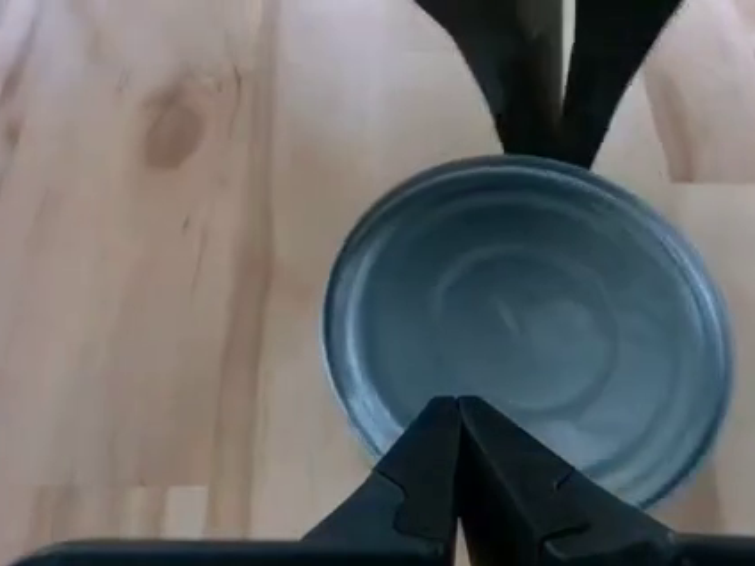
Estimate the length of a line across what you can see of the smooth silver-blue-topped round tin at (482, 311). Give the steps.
True span ≈ 8.9 cm
Endpoints: (330, 283), (731, 358)
Span in pixels = √((731 - 330)² + (358 - 283)²) = 408 px
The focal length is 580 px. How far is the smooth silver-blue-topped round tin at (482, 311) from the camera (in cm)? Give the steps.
Depth = focal length · true span / span in pixels = 580 · 8.9 / 408 = 12.7 cm
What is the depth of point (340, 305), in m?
0.129
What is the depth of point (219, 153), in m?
0.177
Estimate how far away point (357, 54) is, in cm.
19.7
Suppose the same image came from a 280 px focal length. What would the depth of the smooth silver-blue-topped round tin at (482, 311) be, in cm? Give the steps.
Depth = focal length · true span / span in pixels = 280 · 8.9 / 408 = 6.1 cm
